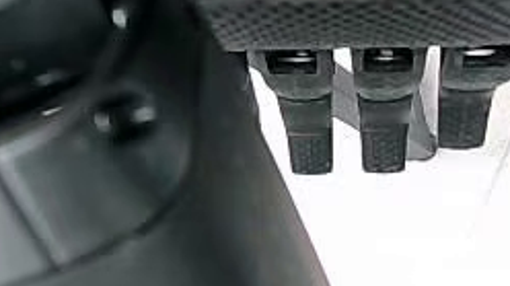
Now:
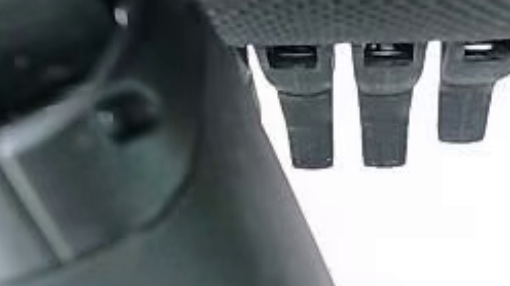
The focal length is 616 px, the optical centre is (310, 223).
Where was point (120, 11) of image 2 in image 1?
on the gripper
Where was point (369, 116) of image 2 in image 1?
on the gripper
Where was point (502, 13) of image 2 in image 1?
on the gripper
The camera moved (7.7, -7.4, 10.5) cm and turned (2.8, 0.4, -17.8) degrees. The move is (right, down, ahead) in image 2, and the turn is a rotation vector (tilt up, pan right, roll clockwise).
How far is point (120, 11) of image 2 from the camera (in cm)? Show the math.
Match in image 1: it moves with the camera, so can't triangulate
Depth by eye ≈ 5.3 cm
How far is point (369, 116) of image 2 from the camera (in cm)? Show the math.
Match in image 1: it moves with the camera, so can't triangulate
Depth by eye ≈ 16.0 cm
